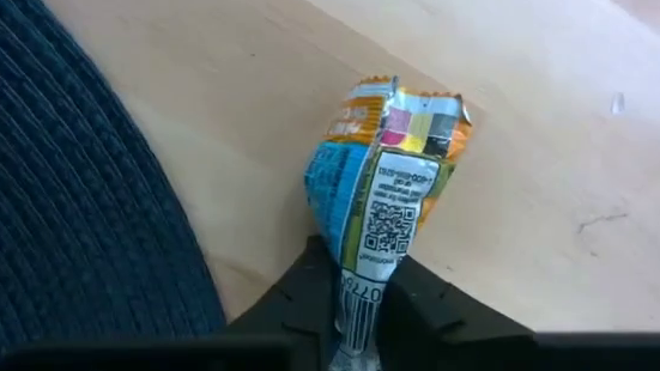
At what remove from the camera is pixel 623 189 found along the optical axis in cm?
12.3

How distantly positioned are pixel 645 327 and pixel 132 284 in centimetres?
16.5

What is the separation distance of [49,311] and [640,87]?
0.18 metres

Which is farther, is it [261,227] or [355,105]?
[261,227]

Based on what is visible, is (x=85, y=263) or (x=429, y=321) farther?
(x=85, y=263)

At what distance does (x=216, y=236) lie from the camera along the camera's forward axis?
0.11m

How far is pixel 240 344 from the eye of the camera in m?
0.04

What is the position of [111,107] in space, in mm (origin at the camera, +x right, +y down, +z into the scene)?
(-58, -21, 102)

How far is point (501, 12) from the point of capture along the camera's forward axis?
11.0 centimetres

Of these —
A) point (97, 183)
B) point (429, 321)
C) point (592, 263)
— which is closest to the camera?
point (429, 321)

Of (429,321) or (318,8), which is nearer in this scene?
(429,321)

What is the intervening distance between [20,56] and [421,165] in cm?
10.3

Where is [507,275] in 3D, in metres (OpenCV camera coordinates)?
(0.056, 0.029, 0.124)

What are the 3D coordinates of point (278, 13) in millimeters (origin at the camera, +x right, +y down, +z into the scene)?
(-14, -46, 105)

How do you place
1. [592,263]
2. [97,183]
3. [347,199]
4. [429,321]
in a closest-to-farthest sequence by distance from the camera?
[429,321]
[347,199]
[97,183]
[592,263]

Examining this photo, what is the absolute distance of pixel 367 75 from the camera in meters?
0.11

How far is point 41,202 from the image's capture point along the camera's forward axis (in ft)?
0.34

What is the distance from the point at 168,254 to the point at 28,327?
1.82 inches

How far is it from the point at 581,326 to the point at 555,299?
0.01 m

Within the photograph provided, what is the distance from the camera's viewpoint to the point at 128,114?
10.4 cm

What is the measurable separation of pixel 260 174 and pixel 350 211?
37 millimetres

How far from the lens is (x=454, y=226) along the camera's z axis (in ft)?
0.39

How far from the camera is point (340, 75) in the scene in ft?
0.36
